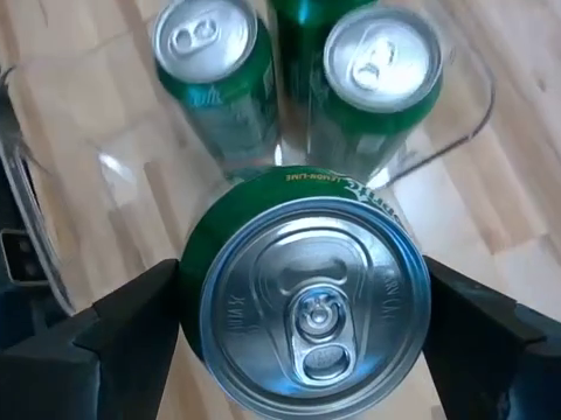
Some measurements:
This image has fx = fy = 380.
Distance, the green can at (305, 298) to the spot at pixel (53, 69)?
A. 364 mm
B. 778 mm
A.
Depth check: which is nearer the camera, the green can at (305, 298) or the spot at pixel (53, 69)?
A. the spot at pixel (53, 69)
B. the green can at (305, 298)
B.
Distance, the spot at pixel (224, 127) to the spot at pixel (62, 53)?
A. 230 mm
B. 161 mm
A.
